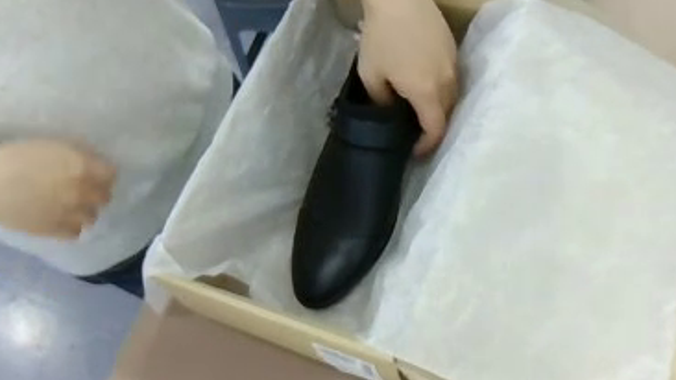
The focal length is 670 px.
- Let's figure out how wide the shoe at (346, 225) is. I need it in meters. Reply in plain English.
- Probably around 0.079 m.
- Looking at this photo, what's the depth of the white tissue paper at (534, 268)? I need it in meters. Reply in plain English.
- Roughly 0.469 m from the viewpoint.
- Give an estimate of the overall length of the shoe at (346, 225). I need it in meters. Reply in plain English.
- It comes to about 0.178 m.
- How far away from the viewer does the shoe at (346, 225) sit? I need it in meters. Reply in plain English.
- About 0.561 m from the camera.
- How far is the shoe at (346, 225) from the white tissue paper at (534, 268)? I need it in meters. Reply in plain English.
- Best guess: 0.165 m.
